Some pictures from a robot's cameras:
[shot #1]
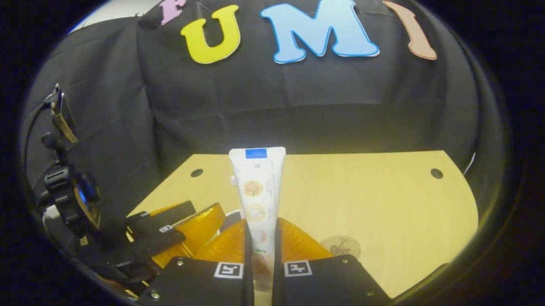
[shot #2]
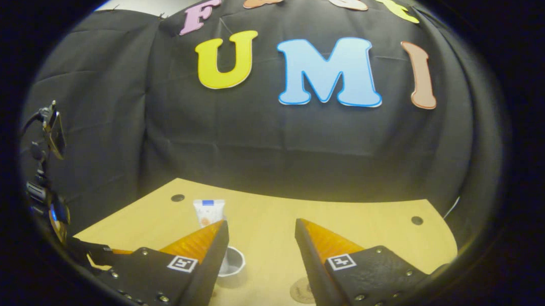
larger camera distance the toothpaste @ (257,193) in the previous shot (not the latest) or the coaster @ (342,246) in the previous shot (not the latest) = the coaster
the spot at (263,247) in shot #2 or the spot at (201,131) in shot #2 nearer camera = the spot at (263,247) in shot #2
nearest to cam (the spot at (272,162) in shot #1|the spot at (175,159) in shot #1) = the spot at (272,162) in shot #1
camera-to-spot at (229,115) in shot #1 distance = 26.1 inches
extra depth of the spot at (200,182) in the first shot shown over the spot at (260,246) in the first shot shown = 15.4 inches
